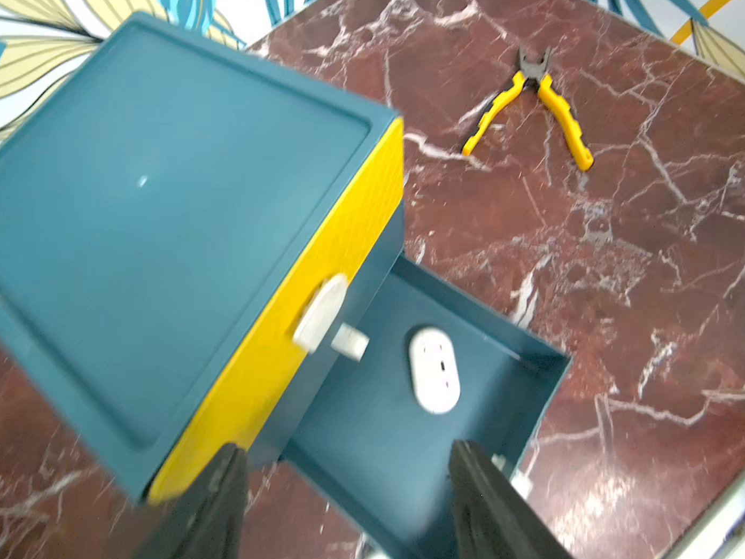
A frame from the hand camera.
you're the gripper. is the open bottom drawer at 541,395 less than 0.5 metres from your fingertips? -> yes
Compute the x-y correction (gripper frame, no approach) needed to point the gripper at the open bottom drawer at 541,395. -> 0.156 metres right, 0.138 metres down
